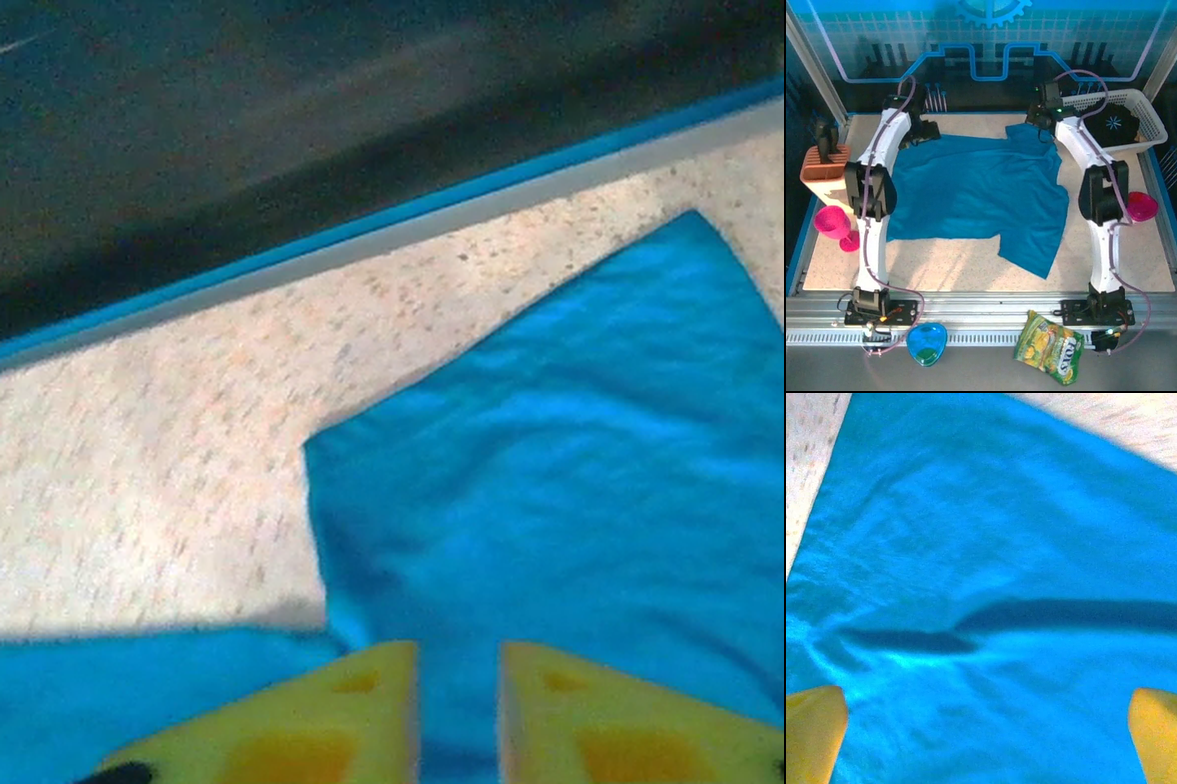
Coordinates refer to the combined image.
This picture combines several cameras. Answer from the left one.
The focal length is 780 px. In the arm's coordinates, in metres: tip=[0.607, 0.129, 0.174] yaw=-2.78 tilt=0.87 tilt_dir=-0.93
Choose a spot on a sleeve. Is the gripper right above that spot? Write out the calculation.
Sleeve: pixel (604, 483)
Going straight down, the gripper lands at: (618, 684)
Offset right in the image ~ 0.001 m
Offset up in the image ~ 0.061 m
Image right, in the arm's axes = (cos(yaw), sin(yaw)) = (cos(-2.78), sin(-2.78)) = (-0.935, -0.354)
Image up, in the arm's axes = (-sin(yaw), cos(yaw)) = (0.354, -0.935)
Move = offset right * image right + offset up * image up = 0.001 * (-0.935, -0.354) + 0.061 * (0.354, -0.935) = (0.021, -0.057) m
Goal = tip + move = (0.607, 0.129) + (0.021, -0.057) = (0.628, 0.072) m
Length of the move = sqrt(0.021**2 + (-0.057)**2) = 0.061 m
Lined up (within 0.02 m)? 0.061 >= 0.02, so no
